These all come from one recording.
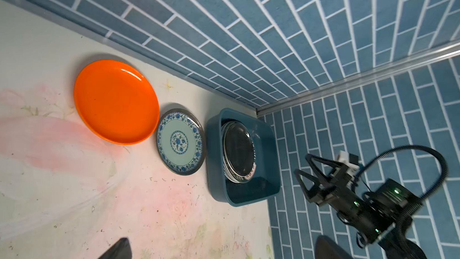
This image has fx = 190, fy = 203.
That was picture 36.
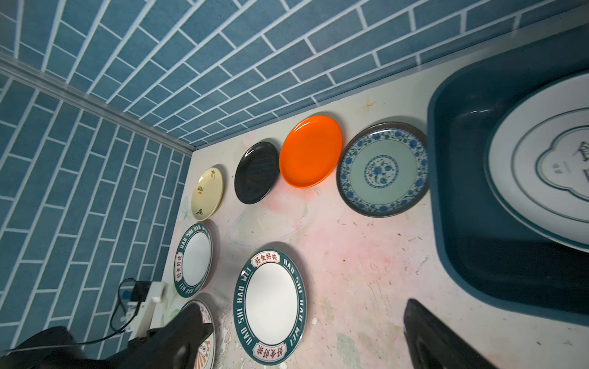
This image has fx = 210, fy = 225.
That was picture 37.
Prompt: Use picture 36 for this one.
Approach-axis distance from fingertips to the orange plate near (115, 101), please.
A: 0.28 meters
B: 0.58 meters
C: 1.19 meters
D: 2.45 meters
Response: A

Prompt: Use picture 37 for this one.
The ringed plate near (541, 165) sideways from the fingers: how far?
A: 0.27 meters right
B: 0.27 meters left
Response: A

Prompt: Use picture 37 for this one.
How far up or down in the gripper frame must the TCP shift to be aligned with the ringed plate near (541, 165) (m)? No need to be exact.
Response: 0.01 meters up

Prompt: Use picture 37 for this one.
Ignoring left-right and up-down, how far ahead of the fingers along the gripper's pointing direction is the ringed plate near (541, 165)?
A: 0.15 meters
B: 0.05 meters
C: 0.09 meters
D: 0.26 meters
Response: A

